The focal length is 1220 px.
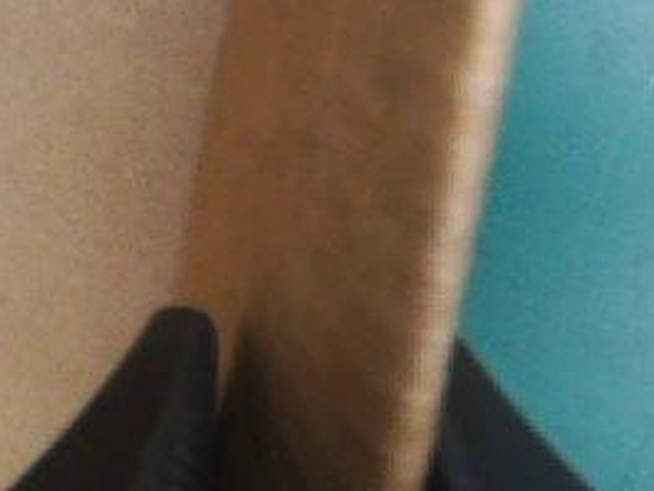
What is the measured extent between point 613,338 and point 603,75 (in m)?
0.041

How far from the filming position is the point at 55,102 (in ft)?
0.625

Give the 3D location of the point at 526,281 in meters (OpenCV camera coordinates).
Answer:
(0.031, 0.005, 0.193)

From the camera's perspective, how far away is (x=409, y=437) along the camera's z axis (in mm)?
92

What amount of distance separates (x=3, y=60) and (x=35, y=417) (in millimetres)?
59

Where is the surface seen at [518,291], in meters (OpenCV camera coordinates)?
(0.030, 0.007, 0.193)

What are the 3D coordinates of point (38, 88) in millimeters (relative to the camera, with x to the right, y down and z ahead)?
(-45, -25, 190)

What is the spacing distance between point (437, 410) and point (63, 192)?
0.110m

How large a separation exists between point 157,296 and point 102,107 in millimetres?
31

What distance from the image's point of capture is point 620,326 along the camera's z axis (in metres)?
0.193

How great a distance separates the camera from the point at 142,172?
192 millimetres

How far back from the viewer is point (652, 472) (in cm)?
20.0

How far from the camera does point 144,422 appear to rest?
97mm

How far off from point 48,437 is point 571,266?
0.089m

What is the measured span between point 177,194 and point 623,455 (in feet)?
0.263

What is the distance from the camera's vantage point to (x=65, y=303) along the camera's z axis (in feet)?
0.655

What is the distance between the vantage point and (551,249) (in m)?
0.191

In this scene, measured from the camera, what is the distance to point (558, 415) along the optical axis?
0.199 meters
